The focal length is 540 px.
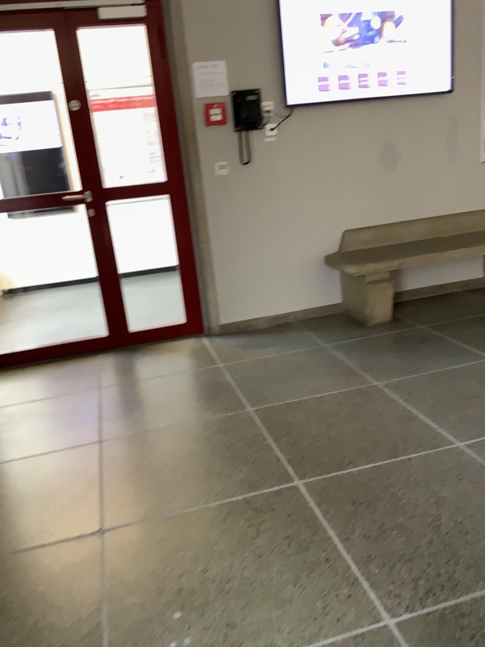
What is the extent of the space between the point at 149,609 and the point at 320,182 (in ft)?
10.0

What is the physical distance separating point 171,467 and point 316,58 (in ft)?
9.25

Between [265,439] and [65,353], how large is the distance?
192 centimetres

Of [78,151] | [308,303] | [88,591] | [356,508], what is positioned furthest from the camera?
[308,303]

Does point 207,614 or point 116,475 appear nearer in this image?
point 207,614

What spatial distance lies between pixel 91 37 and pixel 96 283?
1528 mm

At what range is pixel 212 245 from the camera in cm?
379

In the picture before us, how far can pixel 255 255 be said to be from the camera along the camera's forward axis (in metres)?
3.89

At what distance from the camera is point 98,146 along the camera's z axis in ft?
11.5

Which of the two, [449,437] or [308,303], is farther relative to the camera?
[308,303]

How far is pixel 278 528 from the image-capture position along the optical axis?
1.80m

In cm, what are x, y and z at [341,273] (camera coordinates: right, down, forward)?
(69, -30, 376)

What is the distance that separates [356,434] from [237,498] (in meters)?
0.64

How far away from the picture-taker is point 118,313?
3.76 m

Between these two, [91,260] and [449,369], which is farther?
[91,260]

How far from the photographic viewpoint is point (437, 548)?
1.63m

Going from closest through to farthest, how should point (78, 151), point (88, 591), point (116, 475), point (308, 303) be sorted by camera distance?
point (88, 591)
point (116, 475)
point (78, 151)
point (308, 303)

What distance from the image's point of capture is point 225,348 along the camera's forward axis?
3.60 metres

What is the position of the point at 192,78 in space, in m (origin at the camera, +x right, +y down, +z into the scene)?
(-0.32, -1.53, 3.48)

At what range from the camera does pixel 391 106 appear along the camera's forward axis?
12.6 ft

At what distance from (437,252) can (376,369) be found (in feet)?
4.46

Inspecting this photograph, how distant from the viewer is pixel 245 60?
11.6ft

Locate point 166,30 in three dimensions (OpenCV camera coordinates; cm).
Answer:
(-47, -178, 337)
